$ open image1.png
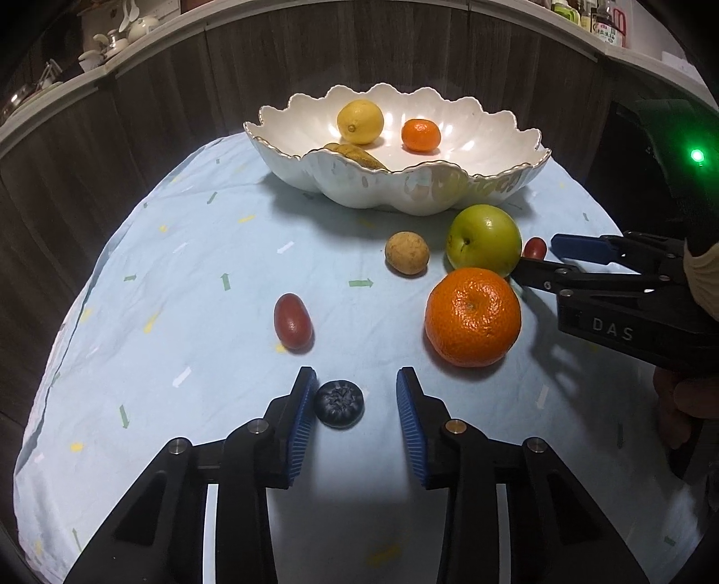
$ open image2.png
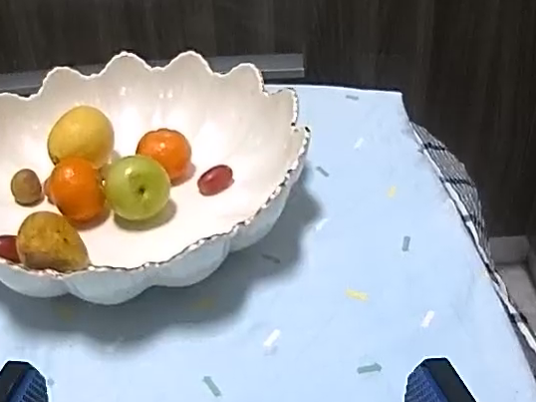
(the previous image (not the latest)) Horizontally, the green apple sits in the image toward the right.
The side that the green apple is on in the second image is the left.
